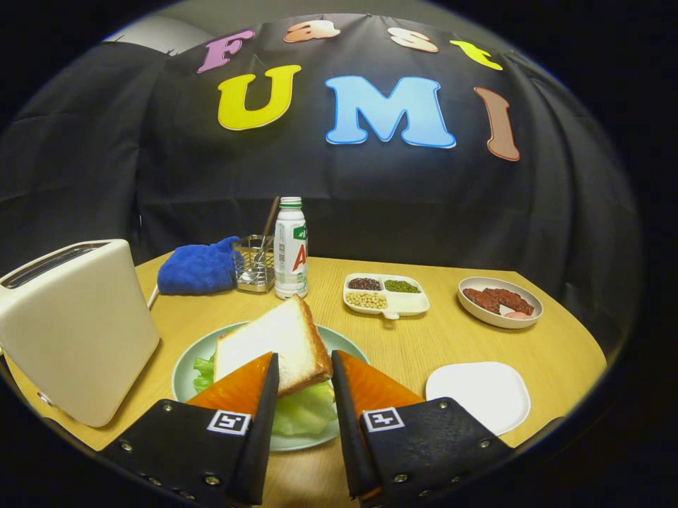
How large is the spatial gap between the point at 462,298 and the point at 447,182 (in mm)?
359

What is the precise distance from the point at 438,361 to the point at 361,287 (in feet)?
0.760

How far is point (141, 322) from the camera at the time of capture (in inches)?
7.13

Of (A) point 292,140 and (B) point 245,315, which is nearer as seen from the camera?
(B) point 245,315

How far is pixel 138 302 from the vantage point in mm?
182

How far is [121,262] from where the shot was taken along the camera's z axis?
0.514 ft

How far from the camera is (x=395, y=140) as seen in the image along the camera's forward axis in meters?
0.541

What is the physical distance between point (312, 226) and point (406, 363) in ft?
1.609

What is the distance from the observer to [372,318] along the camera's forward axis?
362 millimetres

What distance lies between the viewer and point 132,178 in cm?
65.5

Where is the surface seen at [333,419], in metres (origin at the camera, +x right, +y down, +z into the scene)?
(0.002, 0.152, 0.140)

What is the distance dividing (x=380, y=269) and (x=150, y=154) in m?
1.044

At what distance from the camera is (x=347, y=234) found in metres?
0.640

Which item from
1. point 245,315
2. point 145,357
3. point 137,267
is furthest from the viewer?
point 137,267

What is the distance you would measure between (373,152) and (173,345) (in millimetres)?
648

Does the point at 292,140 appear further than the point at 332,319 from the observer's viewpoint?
Yes

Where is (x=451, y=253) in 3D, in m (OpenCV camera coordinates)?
(0.330, -0.004, 0.619)

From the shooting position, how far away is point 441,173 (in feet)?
1.809

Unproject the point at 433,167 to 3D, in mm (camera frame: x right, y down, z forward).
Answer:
(261, -266, 549)

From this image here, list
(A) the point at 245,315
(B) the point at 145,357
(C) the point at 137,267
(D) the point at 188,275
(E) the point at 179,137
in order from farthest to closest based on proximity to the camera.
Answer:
1. (E) the point at 179,137
2. (C) the point at 137,267
3. (D) the point at 188,275
4. (A) the point at 245,315
5. (B) the point at 145,357

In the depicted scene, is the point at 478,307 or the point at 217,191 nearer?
the point at 478,307

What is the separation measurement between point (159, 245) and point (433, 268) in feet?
3.348

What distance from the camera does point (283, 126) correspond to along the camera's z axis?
0.579m
